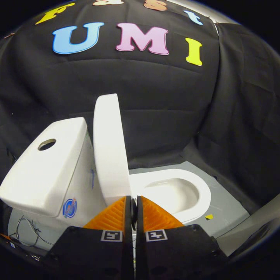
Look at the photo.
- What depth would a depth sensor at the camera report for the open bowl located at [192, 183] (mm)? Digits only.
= 495
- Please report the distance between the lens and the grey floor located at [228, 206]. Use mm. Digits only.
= 692
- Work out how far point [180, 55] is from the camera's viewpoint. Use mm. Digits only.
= 684
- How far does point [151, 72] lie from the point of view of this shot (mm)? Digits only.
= 703
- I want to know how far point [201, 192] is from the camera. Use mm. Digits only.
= 446
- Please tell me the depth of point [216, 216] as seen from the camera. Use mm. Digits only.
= 632
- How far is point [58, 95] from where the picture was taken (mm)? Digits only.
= 585
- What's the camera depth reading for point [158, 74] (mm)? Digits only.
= 722
